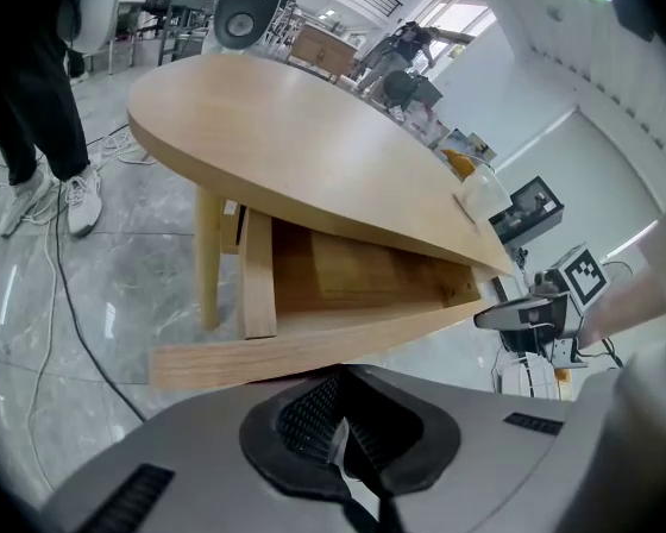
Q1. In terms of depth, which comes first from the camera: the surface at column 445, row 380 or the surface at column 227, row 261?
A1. surface at column 227, row 261

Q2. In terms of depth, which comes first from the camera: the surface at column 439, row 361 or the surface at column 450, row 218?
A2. surface at column 450, row 218

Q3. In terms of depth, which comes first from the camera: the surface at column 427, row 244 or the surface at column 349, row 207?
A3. surface at column 349, row 207

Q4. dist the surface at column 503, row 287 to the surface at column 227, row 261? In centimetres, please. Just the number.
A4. 300.7

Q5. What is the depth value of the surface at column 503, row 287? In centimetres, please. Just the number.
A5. 189.1

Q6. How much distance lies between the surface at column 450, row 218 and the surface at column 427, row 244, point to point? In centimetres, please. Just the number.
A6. 12.4

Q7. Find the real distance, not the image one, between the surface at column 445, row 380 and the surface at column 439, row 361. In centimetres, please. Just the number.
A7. 10.9

